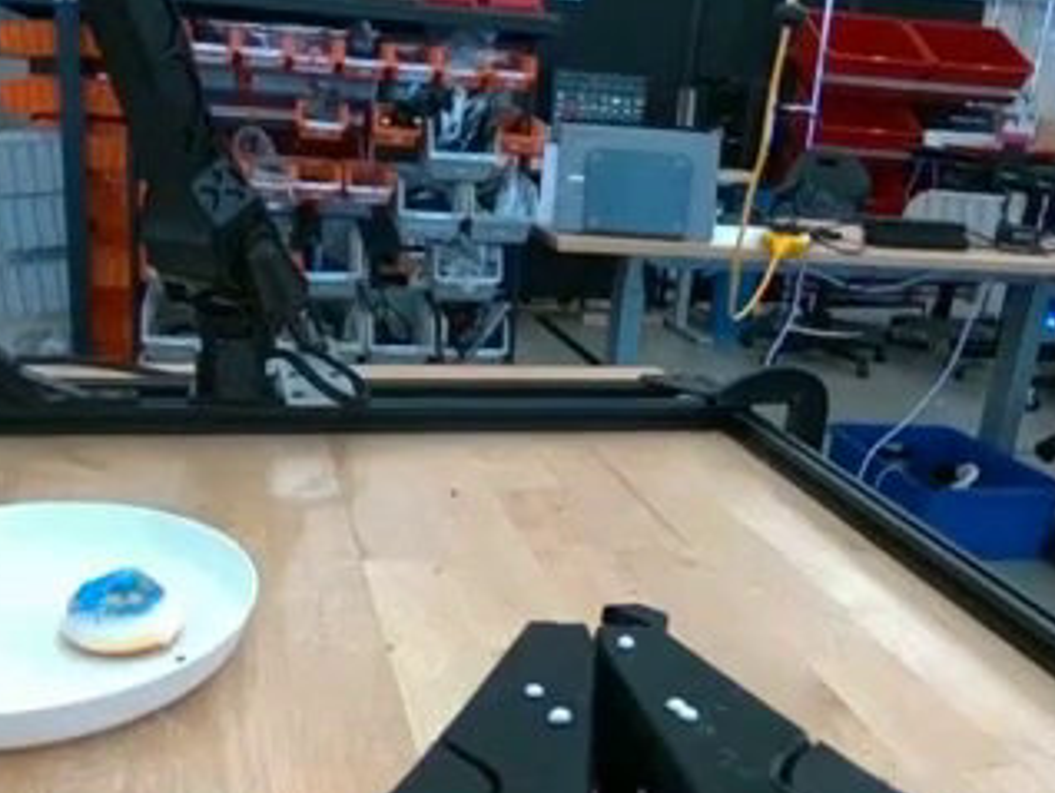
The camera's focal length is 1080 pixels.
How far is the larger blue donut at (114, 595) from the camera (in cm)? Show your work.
Real size ≈ 3.7 cm
Opposite edges: (77, 593), (164, 593)
Size in pixels = 164 - 77 = 87 px
Distance = focal length * real size / size in pixels = 1080 * 3.7 / 87 = 45.9 cm
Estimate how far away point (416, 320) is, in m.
2.467
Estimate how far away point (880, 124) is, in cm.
306.7
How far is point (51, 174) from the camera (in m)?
2.648
